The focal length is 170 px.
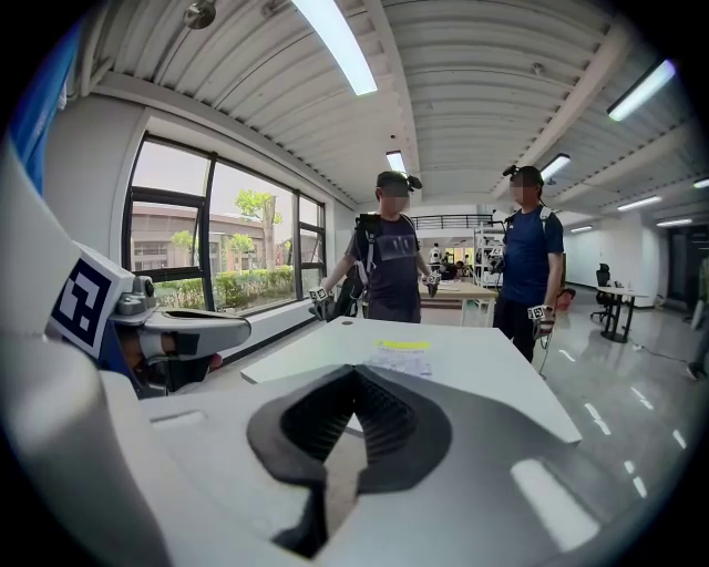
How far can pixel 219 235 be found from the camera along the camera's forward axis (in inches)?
68.81

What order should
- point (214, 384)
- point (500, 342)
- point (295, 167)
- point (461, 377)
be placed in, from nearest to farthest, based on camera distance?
point (461, 377)
point (500, 342)
point (214, 384)
point (295, 167)

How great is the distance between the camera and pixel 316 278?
3.758m

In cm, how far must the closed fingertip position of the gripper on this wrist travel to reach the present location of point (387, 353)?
44.0

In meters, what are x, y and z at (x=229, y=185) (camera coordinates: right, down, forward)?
(-1.732, -1.337, 1.758)

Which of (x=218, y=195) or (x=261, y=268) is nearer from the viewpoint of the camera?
(x=218, y=195)

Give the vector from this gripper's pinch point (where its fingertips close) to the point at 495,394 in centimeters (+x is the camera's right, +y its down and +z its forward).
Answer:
(32.6, 20.4, 16.8)

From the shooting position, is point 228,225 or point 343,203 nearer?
point 228,225

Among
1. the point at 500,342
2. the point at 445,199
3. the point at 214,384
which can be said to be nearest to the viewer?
the point at 500,342

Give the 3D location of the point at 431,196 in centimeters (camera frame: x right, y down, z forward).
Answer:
(197.2, -230.2, 391.6)

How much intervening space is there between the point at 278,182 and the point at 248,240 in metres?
1.207

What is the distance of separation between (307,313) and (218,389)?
1971 mm

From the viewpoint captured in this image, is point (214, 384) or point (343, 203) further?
point (343, 203)

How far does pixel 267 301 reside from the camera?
100.31 inches

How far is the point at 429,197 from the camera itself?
3.944m

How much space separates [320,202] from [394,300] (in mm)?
3477

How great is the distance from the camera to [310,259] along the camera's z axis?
11.652ft

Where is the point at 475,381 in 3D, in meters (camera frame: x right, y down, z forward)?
(0.301, 0.249, 0.335)

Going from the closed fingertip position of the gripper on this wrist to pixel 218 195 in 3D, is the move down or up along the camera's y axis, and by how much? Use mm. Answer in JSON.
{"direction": "up", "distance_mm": 1192}

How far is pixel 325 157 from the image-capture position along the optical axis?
239.2 centimetres

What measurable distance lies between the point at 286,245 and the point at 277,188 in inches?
40.59

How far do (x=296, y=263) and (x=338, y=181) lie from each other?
1.983 m

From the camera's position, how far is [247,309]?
86.64 inches

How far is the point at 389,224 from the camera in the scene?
0.931 meters

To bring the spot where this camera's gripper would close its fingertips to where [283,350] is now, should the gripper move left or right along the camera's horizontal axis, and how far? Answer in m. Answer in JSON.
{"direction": "left", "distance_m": 0.253}

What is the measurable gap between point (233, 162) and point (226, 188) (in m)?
0.415

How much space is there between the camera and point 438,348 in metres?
0.526
